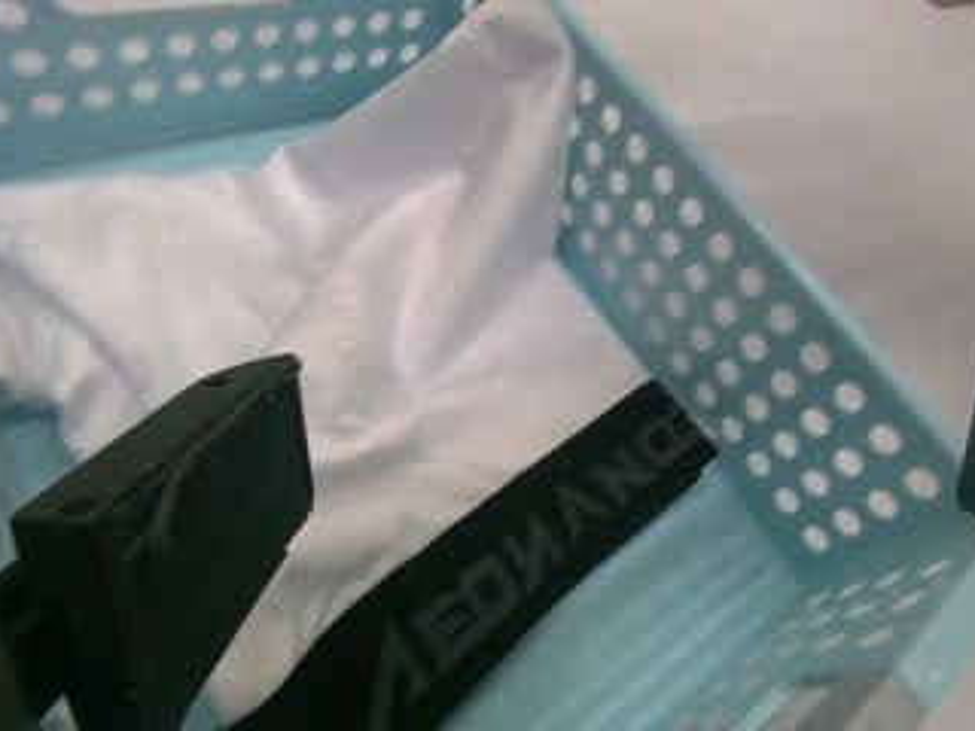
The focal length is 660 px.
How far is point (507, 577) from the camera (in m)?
0.200
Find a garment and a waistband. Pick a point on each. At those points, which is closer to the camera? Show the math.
Garment: at (379, 275), depth ≈ 22.7 cm
Waistband: at (528, 595), depth ≈ 19.9 cm
Comparison: 19.9 < 22.7
Answer: waistband
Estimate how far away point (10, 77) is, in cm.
21.0
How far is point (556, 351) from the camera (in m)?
0.252
